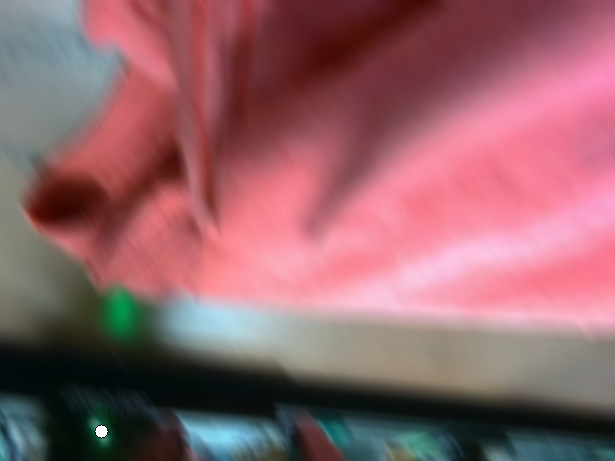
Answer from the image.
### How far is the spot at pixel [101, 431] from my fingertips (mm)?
187 mm

